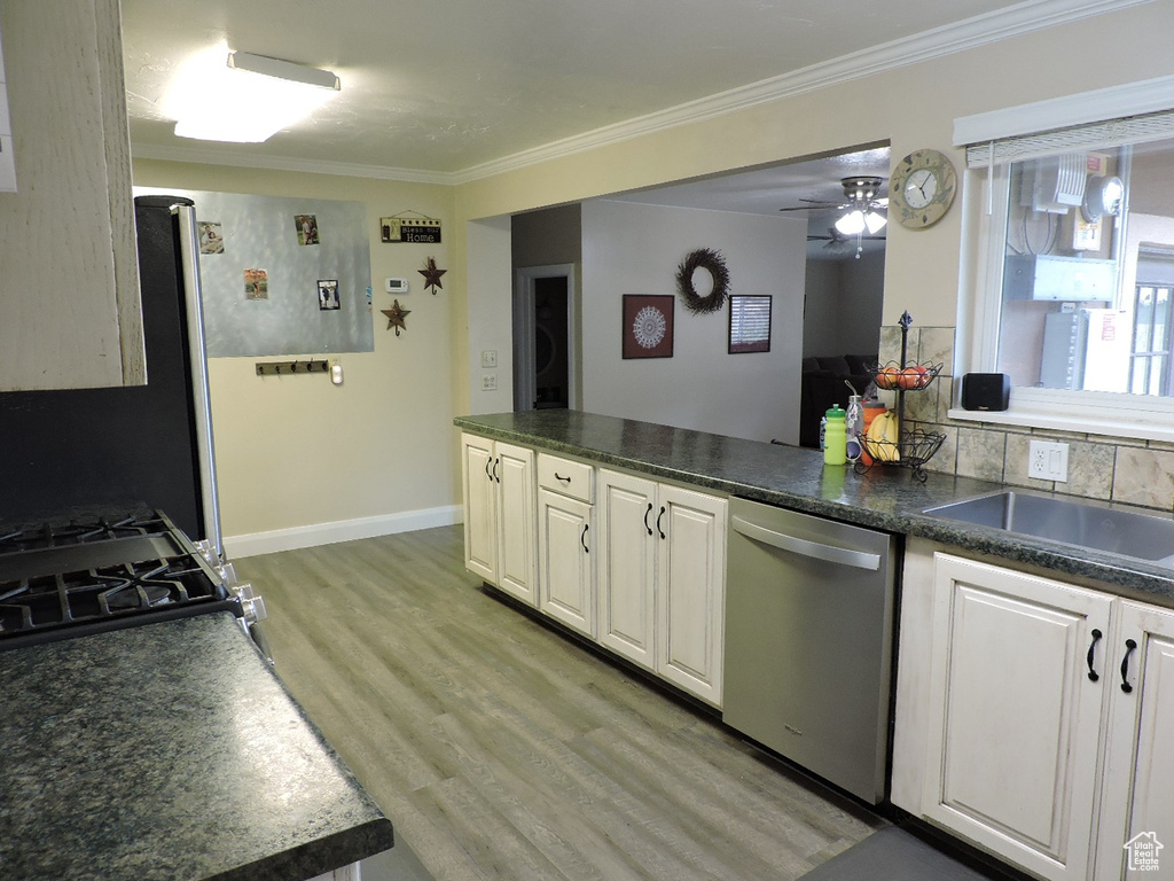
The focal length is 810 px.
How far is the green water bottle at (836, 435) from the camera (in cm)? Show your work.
Edges: (836, 404), (835, 465)
Real size ≈ 21.3 cm
Size in the image = √((836 - 835)² + (465 - 404)²) = 61 px
Distance from the camera = focal length × real size / size in the image = 810 × 21.3 / 61 = 282.8 cm
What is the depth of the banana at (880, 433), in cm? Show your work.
Edges: (887, 410), (890, 462)
Real size ≈ 17.8 cm
Size in the image = √((890 - 887)² + (462 - 410)²) = 52 px
Distance from the camera = focal length × real size / size in the image = 810 × 17.8 / 52 = 277.3 cm
